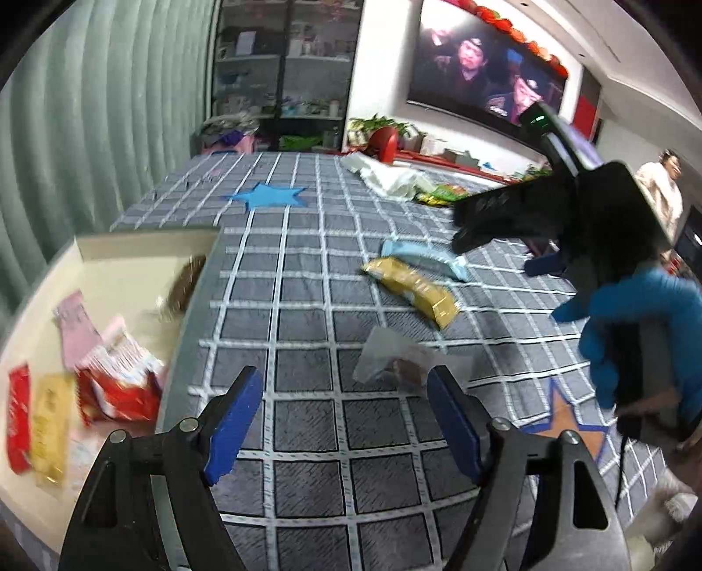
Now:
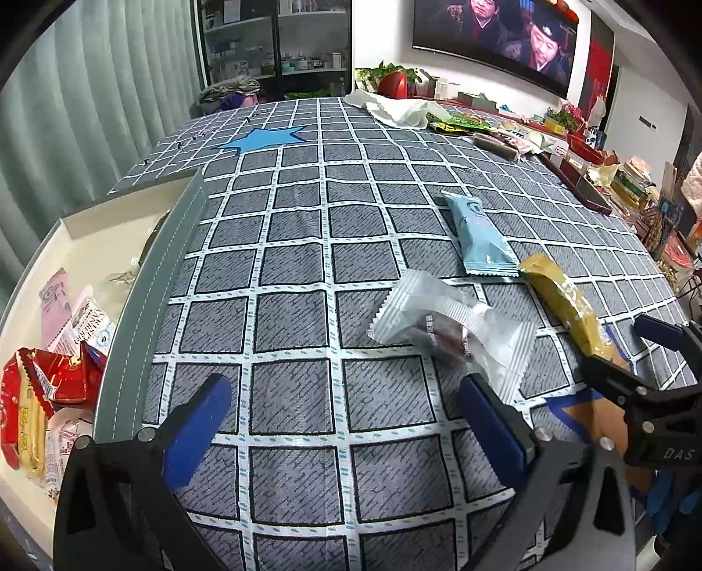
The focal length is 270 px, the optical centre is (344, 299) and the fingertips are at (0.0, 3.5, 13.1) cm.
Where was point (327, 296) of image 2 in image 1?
[330, 352]
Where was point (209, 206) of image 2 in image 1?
[226, 259]
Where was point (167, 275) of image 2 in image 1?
[198, 320]
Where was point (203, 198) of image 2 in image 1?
[222, 252]
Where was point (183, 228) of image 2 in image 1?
[210, 280]
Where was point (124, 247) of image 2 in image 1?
[148, 284]
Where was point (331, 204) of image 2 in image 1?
[331, 276]
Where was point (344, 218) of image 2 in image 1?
[342, 289]
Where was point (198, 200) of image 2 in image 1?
[220, 254]
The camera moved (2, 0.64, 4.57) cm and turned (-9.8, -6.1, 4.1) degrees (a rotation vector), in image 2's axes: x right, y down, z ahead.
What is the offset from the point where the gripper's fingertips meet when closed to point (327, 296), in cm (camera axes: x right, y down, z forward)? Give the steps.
Same point in image 1: (330, 352)
Lens distortion: small
Corrected for the turn = (330, 352) rotated by (9.8, 6.1, -4.1) degrees = (361, 305)
Disparity in x = 361 - 327 = 34 px
Pixels from centre = 361 - 344 = 17 px
Depth = (focal length · move right - pixels from centre · move ahead) / disparity = (270 · 2 - 17 · 4.57) / 34 = (540 - 77.69) / 34 = 462.31 / 34 = 13.6 cm
Right of the camera = (x - centre x) · depth / focal length = (327 - 344) · 13.6 / 270 = -0.9 cm
Down from the camera = (y - centre y) · depth / focal length = (296 - 299) · 13.6 / 270 = -0.2 cm
Offset = (right, down, depth) - fingertips = (-0.9, -0.2, 13.6) - (0.0, 3.5, 13.1) = (-0.9, -3.7, 0.5) cm
Between the fingers? no
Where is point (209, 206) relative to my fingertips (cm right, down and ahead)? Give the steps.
Same point in image 1: (226, 259)
Lens distortion: too large to triangulate
Depth by eye ≈ 19.5 cm
Right of the camera ≈ -11.2 cm
Down from the camera ≈ -7.8 cm
Offset = (right, down, depth) - fingertips = (-11.2, -7.8, 19.5) - (0.0, 3.5, 13.1) = (-11.2, -11.3, 6.4) cm
Between the fingers? no
